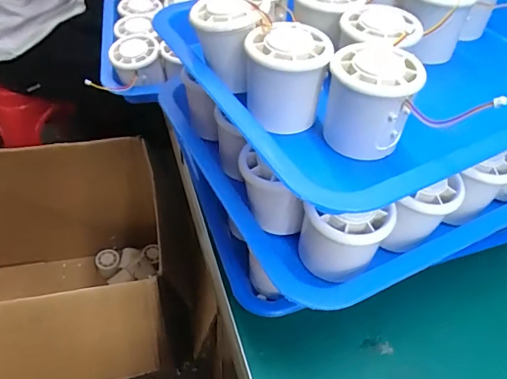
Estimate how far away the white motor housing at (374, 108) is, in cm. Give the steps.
Opposite edges: (374, 41), (374, 160)
Actual size ≈ 7.9 cm
Apparent size = 160 − 41 = 119 px
Focal length ≈ 440 px
Distance from the camera = focal length × actual size ÷ apparent size = 440 × 7.9 ÷ 119 = 29.2 cm
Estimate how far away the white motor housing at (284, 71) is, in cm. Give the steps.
Opposite edges: (288, 21), (288, 135)
Actual size ≈ 7.9 cm
Apparent size = 135 − 21 = 114 px
Distance from the camera = focal length × actual size ÷ apparent size = 440 × 7.9 ÷ 114 = 30.5 cm
